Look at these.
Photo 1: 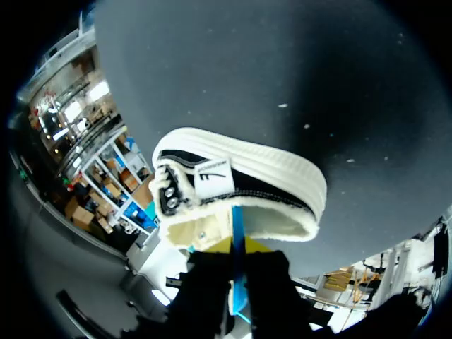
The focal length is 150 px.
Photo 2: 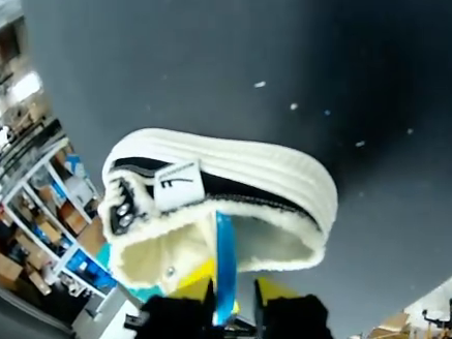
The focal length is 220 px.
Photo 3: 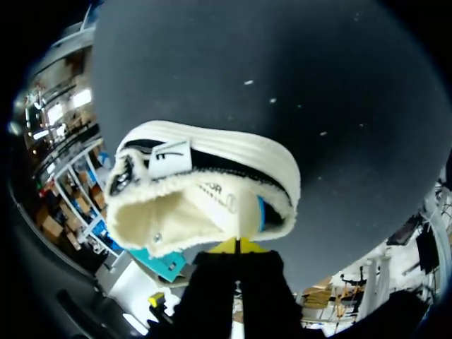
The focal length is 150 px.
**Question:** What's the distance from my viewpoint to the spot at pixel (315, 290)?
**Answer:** About 1295 mm from the camera.

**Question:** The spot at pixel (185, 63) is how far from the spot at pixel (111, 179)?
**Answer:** 130 mm or so.

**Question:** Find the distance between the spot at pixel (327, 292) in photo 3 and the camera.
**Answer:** Its depth is about 1677 mm.

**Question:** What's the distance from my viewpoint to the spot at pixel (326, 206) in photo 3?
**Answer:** The spot at pixel (326, 206) in photo 3 sits about 123 mm away.

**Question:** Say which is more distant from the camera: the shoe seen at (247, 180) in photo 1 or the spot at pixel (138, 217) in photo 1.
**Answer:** Probably the spot at pixel (138, 217) in photo 1.

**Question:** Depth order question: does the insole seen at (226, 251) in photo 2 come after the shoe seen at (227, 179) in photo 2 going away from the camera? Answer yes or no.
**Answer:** No.

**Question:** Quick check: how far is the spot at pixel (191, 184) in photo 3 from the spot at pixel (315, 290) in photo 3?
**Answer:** Estimated: 2110 mm.

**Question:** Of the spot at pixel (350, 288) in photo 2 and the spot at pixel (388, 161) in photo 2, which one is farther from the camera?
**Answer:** The spot at pixel (350, 288) in photo 2 lies farther out.

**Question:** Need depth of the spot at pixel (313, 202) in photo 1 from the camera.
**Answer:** Roughly 102 mm.

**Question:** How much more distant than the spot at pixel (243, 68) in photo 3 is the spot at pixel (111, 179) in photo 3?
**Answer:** Something like 20 mm.

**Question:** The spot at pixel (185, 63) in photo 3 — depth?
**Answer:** Roughly 99 mm.

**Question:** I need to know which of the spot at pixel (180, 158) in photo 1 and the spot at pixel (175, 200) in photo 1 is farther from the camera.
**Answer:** That's the spot at pixel (180, 158) in photo 1.

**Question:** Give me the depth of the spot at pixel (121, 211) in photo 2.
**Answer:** 151 mm from the camera.

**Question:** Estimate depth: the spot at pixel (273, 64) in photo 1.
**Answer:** The camera is 73 mm from the spot at pixel (273, 64) in photo 1.

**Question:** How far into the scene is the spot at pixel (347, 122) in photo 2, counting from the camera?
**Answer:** Maybe 104 mm.

